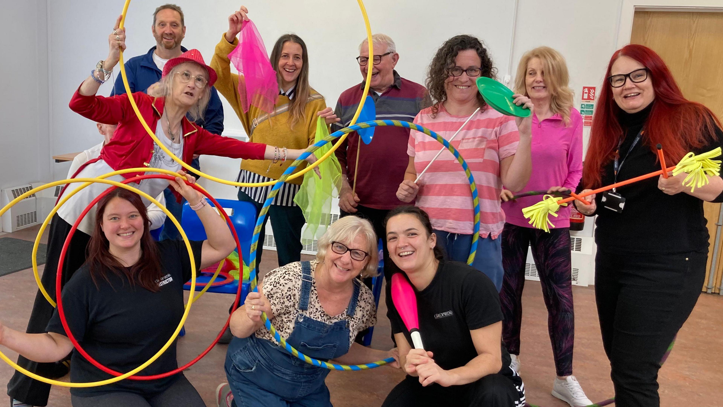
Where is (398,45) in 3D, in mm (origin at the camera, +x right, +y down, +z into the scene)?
(375, -1621, 5668)

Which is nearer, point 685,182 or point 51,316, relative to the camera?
point 685,182

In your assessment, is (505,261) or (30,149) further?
(30,149)

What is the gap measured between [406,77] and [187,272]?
376cm

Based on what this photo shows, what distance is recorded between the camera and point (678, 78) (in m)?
5.27

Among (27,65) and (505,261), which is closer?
(505,261)

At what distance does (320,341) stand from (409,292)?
48 centimetres

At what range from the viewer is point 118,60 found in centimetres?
248

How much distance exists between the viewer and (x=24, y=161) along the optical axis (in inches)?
250

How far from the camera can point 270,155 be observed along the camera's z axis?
2.92m

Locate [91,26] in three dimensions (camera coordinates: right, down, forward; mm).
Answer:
(-3046, -2003, 6254)

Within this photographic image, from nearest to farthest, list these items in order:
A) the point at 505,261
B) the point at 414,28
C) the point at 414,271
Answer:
1. the point at 414,271
2. the point at 505,261
3. the point at 414,28

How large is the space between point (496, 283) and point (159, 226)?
188cm

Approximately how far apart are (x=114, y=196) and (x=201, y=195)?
36 cm

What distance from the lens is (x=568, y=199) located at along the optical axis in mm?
2229

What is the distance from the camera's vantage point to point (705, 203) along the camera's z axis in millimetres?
5199

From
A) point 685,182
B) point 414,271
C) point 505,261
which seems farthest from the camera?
point 505,261

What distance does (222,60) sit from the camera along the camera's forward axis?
325 centimetres

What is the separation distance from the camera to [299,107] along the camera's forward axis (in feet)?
10.8

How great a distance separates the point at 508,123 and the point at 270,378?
5.23 feet

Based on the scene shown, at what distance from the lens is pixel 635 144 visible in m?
2.20

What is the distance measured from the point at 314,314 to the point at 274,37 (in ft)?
13.7

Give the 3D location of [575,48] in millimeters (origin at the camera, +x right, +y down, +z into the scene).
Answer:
(2060, -1493, 5324)
